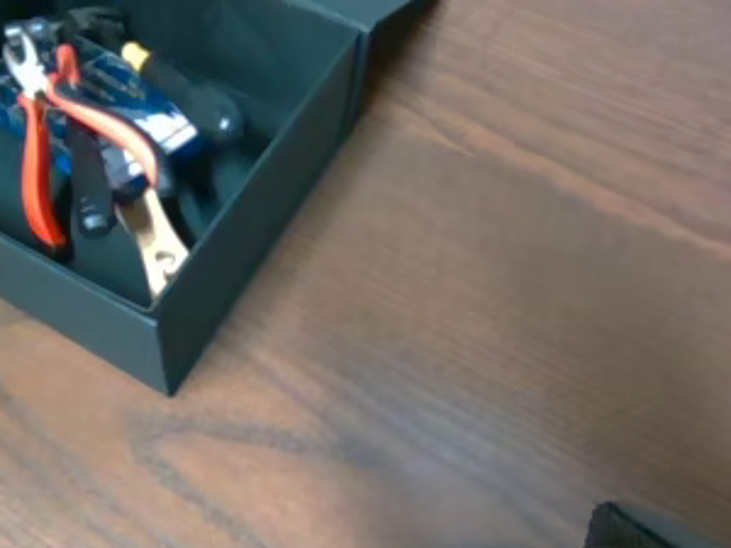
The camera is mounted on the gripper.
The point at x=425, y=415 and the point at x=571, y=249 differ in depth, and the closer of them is the point at x=425, y=415.
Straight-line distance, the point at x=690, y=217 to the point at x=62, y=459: 0.341 meters.
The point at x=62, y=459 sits 0.331 meters from the camera.
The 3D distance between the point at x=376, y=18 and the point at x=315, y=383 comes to 0.177 meters.
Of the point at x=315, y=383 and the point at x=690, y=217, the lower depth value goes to the point at x=315, y=383.
